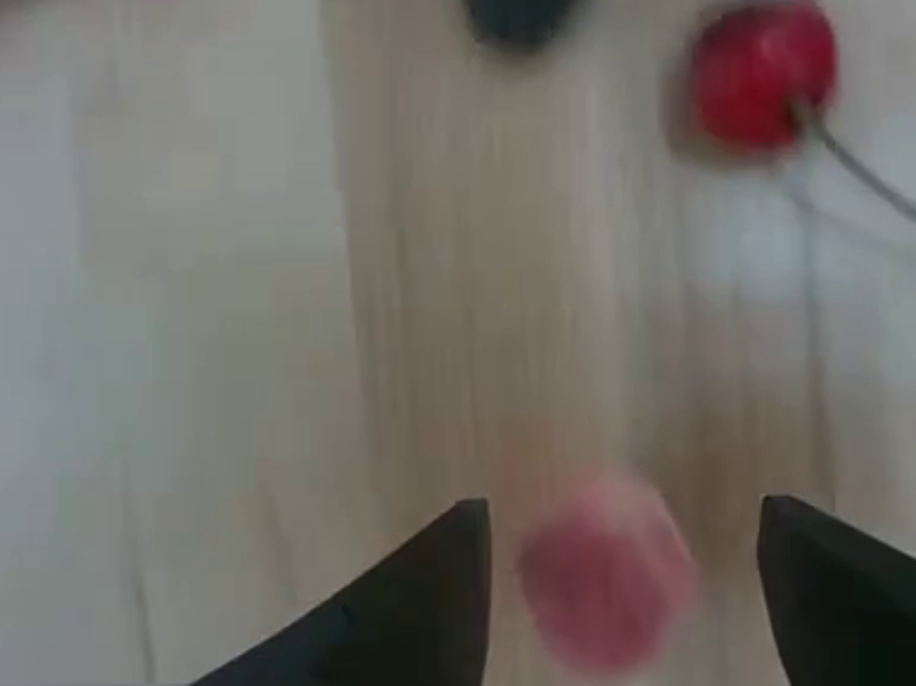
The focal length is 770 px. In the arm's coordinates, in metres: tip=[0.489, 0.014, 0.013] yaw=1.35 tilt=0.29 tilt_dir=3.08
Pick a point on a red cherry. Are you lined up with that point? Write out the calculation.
Red cherry: pixel (765, 48)
Where the gripper would land: (620, 494)
Error right in the image ≈ 0.019 m
Error up in the image ≈ 0.068 m
Image right, in the arm's axes = (cos(yaw), sin(yaw)) = (cos(1.35), sin(1.35)) = (0.219, 0.976)
Image up, in the arm's axes = (-sin(yaw), cos(yaw)) = (-0.976, 0.219)
Move = error right × image right + error up × image up = 0.019 × (0.219, 0.976) + 0.068 × (-0.976, 0.219) = (-0.062, 0.033) m
Target = tip + move = (0.489, 0.014) + (-0.062, 0.033) = (0.427, 0.047) m
Distance to move = √((-0.062)² + 0.033²) = 0.070 m
Lined up (within 0.02 m)? 0.070 ≥ 0.02, so no
